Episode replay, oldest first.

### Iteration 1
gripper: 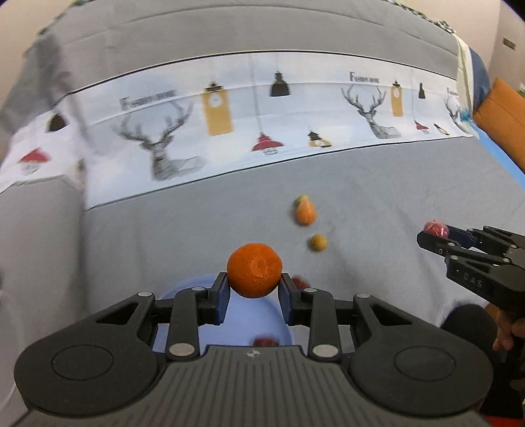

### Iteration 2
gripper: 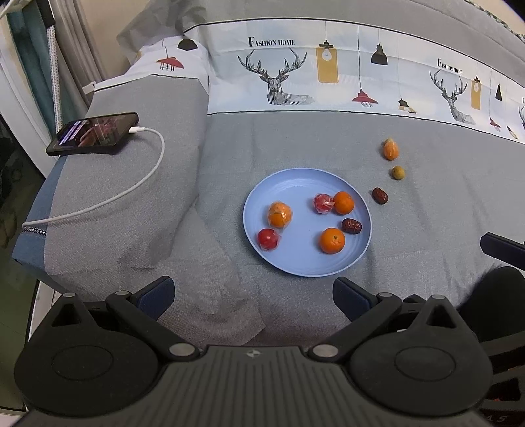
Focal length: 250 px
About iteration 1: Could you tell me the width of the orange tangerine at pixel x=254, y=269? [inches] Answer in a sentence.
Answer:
It's about 1.3 inches across.
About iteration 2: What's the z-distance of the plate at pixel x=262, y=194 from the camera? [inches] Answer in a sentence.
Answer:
That's 15.9 inches.
